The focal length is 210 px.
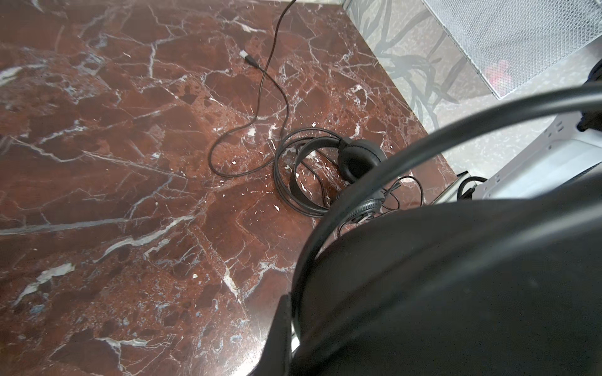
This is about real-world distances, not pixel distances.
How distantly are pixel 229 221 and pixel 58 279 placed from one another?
21.1 cm

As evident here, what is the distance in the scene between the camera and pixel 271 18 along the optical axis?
0.597 meters

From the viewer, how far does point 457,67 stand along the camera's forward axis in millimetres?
636

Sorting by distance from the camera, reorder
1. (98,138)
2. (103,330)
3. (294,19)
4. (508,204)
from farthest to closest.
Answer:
(294,19) > (98,138) > (103,330) > (508,204)

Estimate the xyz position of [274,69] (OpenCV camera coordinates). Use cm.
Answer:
(-6.4, -27.6, 52.8)

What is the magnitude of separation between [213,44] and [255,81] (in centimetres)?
12.2

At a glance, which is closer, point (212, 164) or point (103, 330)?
point (103, 330)

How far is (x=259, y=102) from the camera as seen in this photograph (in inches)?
18.69

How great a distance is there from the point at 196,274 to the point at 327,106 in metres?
0.462

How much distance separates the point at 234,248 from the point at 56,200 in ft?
0.799

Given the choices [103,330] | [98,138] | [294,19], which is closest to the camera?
[103,330]

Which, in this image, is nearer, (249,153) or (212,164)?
(212,164)

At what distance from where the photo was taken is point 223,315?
31.0 centimetres

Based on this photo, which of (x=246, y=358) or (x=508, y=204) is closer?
(x=508, y=204)

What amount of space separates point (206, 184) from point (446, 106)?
2.504 ft

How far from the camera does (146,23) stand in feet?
1.419

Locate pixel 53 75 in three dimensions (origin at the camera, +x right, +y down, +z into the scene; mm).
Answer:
(-392, -166, 334)

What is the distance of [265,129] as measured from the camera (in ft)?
1.489

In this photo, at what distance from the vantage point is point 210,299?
0.311m

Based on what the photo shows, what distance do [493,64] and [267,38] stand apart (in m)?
0.594

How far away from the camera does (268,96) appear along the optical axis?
1.610 feet

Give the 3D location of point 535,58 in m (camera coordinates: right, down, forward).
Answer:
(0.565, -0.288, 0.504)

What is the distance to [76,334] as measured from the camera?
24.9 centimetres
